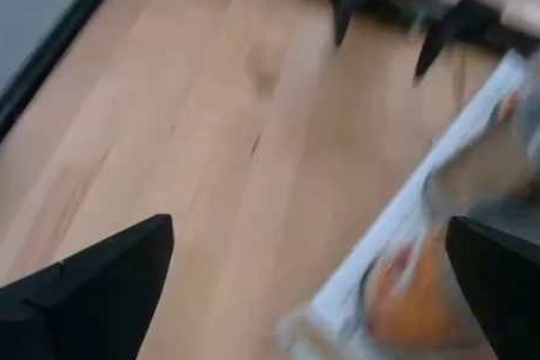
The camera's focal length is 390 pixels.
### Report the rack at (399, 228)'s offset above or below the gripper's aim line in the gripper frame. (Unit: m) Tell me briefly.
Shift 0.072 m down.

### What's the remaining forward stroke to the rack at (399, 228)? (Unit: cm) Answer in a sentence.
The remaining forward travel before the fingers are even with the rack at (399, 228) is 12.9 cm.

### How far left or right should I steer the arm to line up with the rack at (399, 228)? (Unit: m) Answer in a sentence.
Measured left/right from the fingertips, the rack at (399, 228) sits 0.069 m right.

